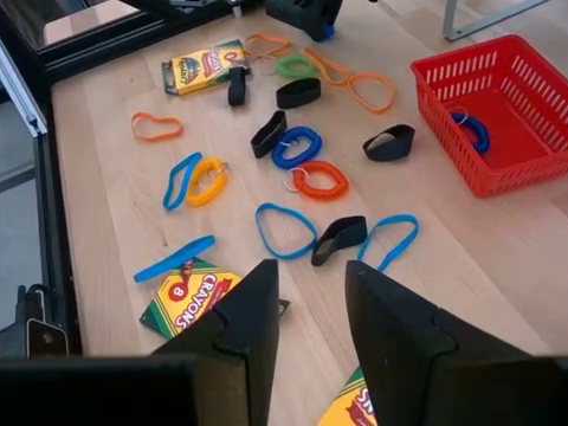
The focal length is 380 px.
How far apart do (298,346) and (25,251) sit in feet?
4.955

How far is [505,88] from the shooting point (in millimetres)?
406

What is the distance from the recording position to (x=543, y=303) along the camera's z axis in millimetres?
293

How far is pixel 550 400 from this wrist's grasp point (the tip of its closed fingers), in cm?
7.3

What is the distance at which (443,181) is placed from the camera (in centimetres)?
36.6

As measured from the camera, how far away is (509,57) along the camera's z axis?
15.33 inches

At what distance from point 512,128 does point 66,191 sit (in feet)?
1.592

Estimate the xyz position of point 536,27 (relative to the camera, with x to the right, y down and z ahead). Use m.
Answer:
(0.311, -0.228, 0.469)

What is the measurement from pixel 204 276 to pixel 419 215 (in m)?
0.201

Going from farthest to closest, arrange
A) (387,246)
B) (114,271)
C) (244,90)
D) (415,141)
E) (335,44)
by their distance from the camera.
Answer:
1. (335,44)
2. (244,90)
3. (415,141)
4. (114,271)
5. (387,246)

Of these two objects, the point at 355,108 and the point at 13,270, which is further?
the point at 13,270

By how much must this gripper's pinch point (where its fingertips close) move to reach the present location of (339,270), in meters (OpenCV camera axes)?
(0.038, 0.031, 0.223)

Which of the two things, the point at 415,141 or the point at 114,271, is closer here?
the point at 114,271

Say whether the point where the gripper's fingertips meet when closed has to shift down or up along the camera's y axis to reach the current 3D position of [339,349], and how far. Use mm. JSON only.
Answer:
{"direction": "down", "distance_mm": 87}

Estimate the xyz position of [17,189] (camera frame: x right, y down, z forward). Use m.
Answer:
(-1.149, -0.099, 1.632)

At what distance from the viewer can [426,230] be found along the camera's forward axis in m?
0.342

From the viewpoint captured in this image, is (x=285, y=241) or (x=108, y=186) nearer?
(x=285, y=241)

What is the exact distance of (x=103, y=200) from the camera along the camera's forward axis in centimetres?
41.8

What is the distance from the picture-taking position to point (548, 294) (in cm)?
29.7

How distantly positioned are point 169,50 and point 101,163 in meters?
0.217

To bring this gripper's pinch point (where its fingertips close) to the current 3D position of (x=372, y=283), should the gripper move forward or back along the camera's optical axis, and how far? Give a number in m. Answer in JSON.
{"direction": "back", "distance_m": 0.021}

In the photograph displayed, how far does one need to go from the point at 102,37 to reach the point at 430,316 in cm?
65.4

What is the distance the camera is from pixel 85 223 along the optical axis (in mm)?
405

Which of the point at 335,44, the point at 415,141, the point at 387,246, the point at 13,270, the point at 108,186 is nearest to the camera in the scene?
the point at 387,246

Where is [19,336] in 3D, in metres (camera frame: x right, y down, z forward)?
(-0.194, 0.091, 0.279)

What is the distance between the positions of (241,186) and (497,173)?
0.764 feet

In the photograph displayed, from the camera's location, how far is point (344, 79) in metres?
0.463
